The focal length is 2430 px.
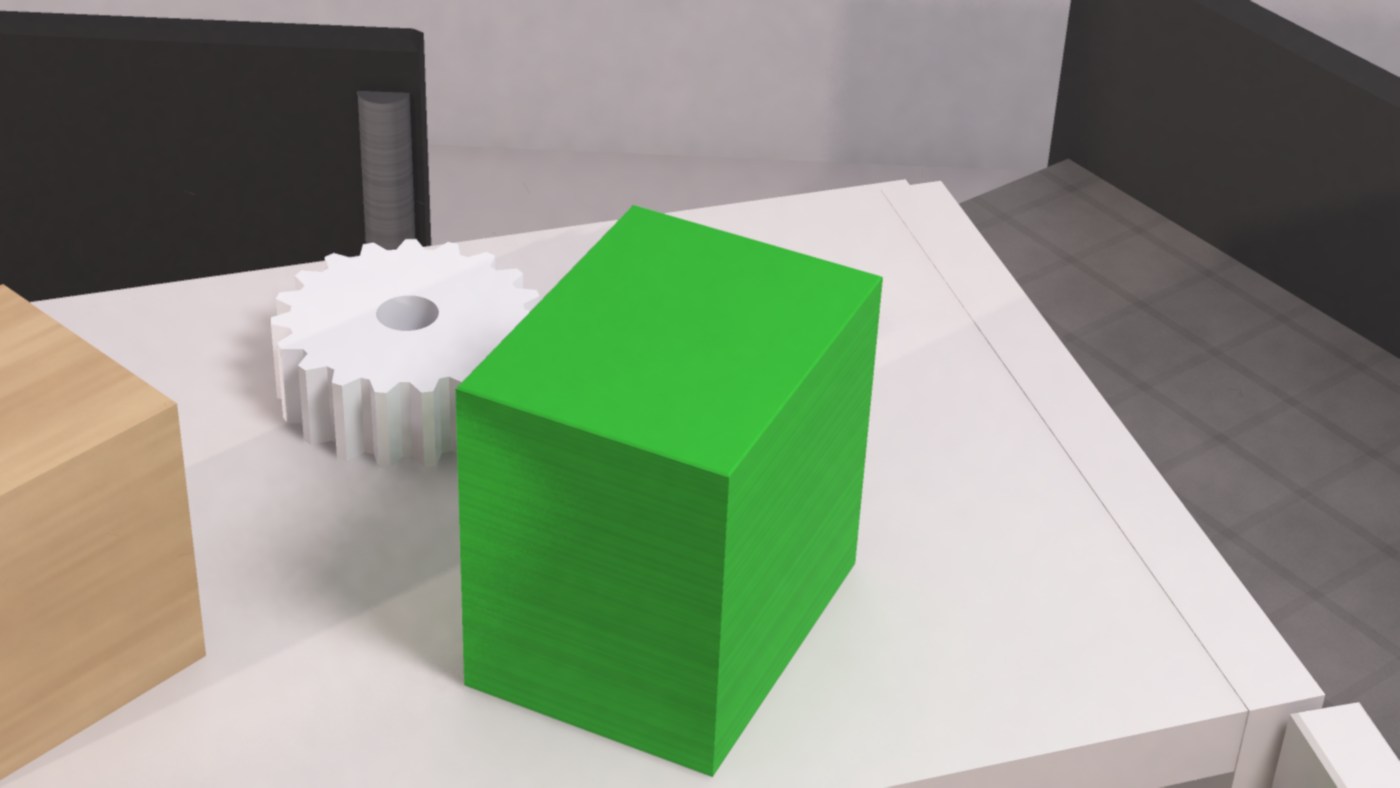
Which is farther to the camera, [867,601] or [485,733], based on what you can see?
[867,601]

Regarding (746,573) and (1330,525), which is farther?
(1330,525)

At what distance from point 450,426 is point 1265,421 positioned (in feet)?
1.757

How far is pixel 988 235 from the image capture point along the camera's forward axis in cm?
105.6

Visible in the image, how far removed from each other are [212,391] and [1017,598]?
0.570 ft

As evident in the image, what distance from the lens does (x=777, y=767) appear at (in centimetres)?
42.8

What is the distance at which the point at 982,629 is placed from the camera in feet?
1.506

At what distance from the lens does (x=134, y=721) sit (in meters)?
0.431

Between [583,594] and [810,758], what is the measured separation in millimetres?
52

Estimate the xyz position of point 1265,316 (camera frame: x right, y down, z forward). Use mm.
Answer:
(236, -32, 1013)

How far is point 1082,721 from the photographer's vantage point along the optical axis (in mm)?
440

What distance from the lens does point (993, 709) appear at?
0.442 metres

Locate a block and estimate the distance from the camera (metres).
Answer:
(664, 482), 0.392 metres

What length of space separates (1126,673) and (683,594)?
3.79 inches

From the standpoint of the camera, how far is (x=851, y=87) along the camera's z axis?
9.171 feet

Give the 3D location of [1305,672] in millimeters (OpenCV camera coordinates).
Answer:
(113, 52, 452)

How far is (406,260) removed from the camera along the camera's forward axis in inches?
20.42

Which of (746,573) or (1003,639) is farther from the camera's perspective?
(1003,639)
